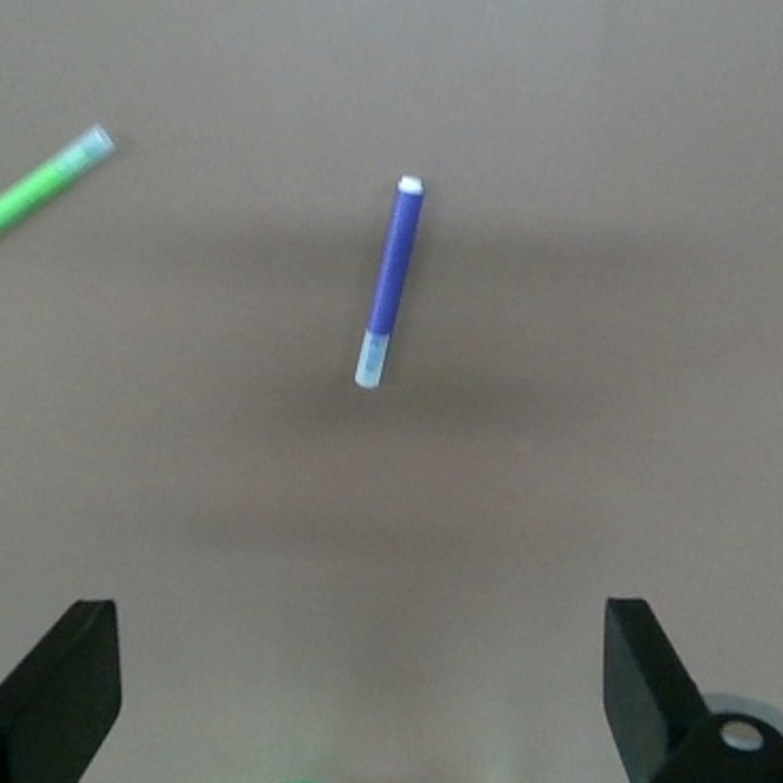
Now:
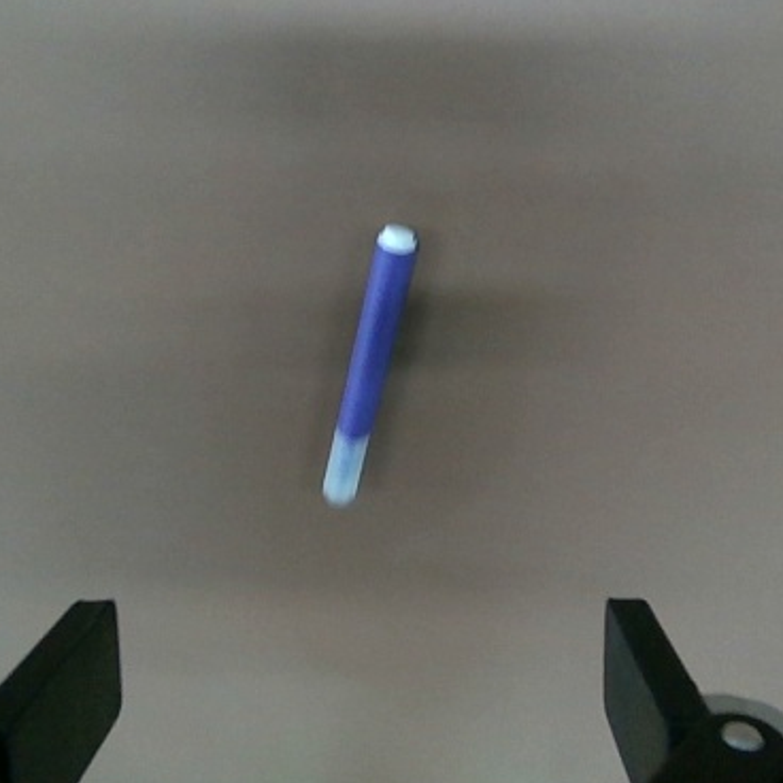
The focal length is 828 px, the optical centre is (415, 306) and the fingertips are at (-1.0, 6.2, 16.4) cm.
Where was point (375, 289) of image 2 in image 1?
[396, 219]
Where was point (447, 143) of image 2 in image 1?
[443, 123]
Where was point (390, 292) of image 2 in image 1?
[406, 222]
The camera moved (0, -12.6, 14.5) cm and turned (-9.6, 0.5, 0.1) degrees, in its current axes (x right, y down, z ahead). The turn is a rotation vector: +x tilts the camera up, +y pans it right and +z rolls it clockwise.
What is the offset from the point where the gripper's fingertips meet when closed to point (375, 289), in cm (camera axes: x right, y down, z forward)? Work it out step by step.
In image 1: (396, 219)
Lens distortion: small
Without the rotation = (396, 219) rotated by (9.6, -0.5, -0.1) degrees = (388, 75)
Disparity in y = 75 - 289 = -214 px
Pixels from centre = 75 - 306 = -231 px
Depth = (focal length × move down - pixels from centre × move ahead) / disparity = (828 × (-12.6) - (-231) × 14.5) / (-214) = (-10432.8 - (-3349.5)) / (-214) = -7083.3 / (-214) = 33.1 cm
Right of the camera = (x - centre x) × depth / focal length = (375 - 415) × 33.1 / 828 = -1.6 cm
Down from the camera = (y - centre y) × depth / focal length = (289 - 306) × 33.1 / 828 = -0.7 cm
From the fingertips = (right, down, depth) - fingertips = (-1.6, -0.7, 33.1) - (-1.0, 6.2, 16.4) = (-0.6, -6.9, 16.7) cm
Between the fingers? no
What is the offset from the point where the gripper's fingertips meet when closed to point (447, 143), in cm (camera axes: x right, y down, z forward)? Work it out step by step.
In image 1: (443, 123)
Lens distortion: small
Without the rotation = (443, 123) rotated by (9.6, -0.5, -0.1) degrees = (437, -30)
Disparity in y = -30 - 143 = -173 px
Pixels from centre = -30 - 306 = -336 px
Depth = (focal length × move down - pixels from centre × move ahead) / disparity = (828 × (-12.6) - (-336) × 14.5) / (-173) = (-10432.8 - (-4872)) / (-173) = -5560.8 / (-173) = 32.1 cm
Right of the camera = (x - centre x) × depth / focal length = (447 - 415) × 32.1 / 828 = 1.2 cm
Down from the camera = (y - centre y) × depth / focal length = (143 - 306) × 32.1 / 828 = -6.3 cm
From the fingertips = (right, down, depth) - fingertips = (1.2, -6.3, 32.1) - (-1.0, 6.2, 16.4) = (2.2, -12.5, 15.7) cm
Between the fingers? no
